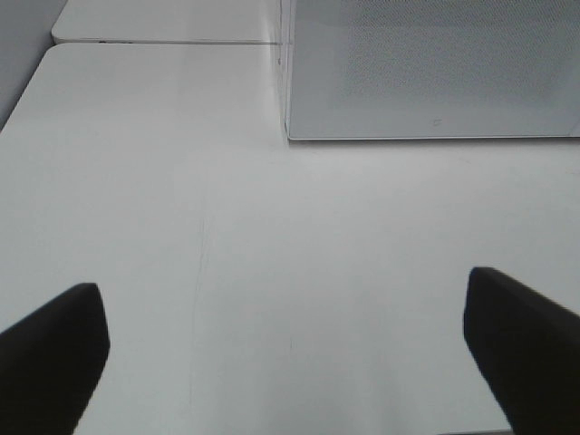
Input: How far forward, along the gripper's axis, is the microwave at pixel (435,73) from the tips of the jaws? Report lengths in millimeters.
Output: Something like 397 mm.
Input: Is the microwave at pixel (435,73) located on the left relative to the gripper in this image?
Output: Nope.
